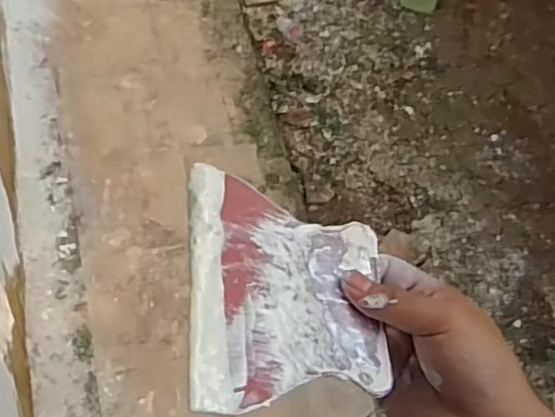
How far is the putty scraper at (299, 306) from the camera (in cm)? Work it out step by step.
Endpoints: (212, 165), (213, 414)
Real size ≈ 12.0 cm
Size in the image = √((213 − 212)² + (414 − 165)²) = 249 px
Focal length ≈ 630 px
Distance = focal length × real size / size in the image = 630 × 12.0 / 249 = 30.4 cm
